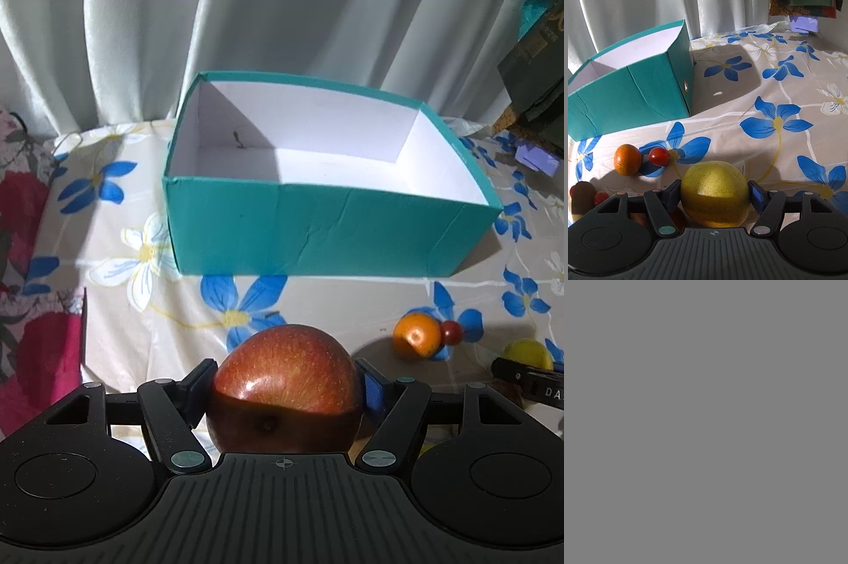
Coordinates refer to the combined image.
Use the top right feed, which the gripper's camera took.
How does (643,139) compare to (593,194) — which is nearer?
(593,194)

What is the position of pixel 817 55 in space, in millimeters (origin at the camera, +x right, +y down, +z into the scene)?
(293, -236, 316)

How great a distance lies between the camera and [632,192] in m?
0.187

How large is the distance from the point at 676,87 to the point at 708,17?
0.381 m

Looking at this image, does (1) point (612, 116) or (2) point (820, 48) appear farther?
(2) point (820, 48)

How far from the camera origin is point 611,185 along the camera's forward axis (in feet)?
0.649

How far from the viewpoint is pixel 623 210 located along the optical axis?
0.067m

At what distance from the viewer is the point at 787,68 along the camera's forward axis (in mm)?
266

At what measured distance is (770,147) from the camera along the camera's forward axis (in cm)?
19.0

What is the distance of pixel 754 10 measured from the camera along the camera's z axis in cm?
39.0

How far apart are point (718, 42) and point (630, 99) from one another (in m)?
0.331

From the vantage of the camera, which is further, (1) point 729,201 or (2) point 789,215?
(2) point 789,215

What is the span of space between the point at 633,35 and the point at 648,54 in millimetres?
63

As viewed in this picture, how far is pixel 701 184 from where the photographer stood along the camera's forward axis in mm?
109

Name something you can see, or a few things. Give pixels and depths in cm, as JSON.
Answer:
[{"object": "small tomato", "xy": [601, 197], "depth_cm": 16.8}, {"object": "brown kiwi-like fruit", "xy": [583, 194], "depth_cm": 15.9}, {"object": "teal box", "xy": [626, 97], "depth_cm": 19.9}, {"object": "yellow pear-like fruit", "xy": [715, 194], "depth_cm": 10.4}, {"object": "cherry tomato", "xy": [659, 157], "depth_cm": 19.0}]

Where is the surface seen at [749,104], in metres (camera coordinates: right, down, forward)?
(0.063, -0.055, 0.238)

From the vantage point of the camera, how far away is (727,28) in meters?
0.439

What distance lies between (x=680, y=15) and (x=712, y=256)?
550 millimetres
